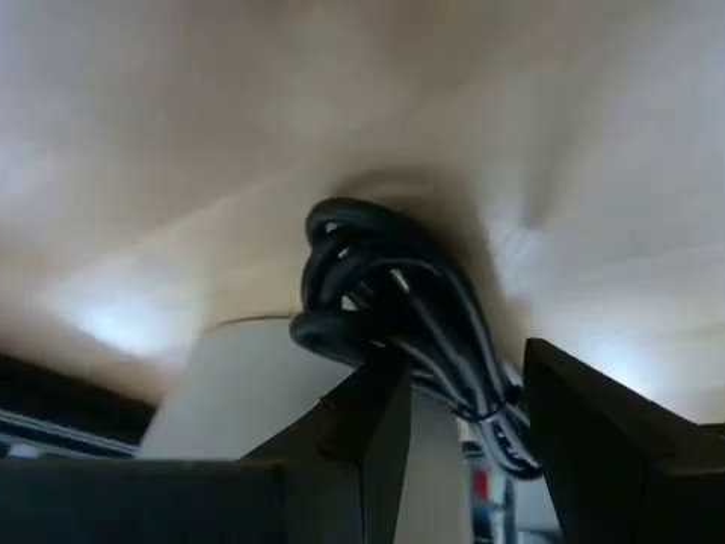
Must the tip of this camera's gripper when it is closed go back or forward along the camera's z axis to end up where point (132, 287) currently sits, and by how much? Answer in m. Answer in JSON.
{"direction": "forward", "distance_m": 0.030}

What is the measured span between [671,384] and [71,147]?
171 mm

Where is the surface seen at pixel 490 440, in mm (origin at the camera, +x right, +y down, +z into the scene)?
(34, 44, 125)

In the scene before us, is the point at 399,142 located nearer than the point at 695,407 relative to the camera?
Yes

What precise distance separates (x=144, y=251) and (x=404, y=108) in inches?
3.00

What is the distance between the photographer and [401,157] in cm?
8.2

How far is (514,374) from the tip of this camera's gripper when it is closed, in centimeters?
3.9

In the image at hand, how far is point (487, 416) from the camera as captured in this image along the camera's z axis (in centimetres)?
11.8

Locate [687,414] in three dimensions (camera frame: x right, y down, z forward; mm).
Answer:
(121, 53, 168)

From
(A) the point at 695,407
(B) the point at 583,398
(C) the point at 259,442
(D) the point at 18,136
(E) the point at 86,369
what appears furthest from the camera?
(E) the point at 86,369

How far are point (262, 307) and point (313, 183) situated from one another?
57 millimetres

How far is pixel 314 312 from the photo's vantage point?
0.105m

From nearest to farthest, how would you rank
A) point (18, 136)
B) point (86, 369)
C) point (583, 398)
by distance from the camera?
point (583, 398) < point (18, 136) < point (86, 369)

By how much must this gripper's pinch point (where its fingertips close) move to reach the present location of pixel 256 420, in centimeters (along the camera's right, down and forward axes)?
(-4.8, 1.7, 1.8)

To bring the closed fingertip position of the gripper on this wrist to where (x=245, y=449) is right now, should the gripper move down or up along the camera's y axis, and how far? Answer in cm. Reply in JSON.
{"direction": "down", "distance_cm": 2.3}

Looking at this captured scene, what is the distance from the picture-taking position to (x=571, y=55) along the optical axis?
62 millimetres

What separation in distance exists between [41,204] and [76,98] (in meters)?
0.037

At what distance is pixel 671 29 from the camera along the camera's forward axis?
0.057 meters

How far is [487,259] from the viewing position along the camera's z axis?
10.3 centimetres

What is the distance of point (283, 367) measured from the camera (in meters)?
0.133

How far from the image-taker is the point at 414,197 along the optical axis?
0.090m

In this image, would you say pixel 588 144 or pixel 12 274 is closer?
pixel 588 144

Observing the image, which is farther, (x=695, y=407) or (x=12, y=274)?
(x=695, y=407)

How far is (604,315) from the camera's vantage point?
0.382 ft

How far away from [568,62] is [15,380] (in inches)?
9.79

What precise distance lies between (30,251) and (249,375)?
0.061 meters

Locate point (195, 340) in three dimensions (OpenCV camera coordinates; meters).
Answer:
(-0.053, 0.022, 0.164)
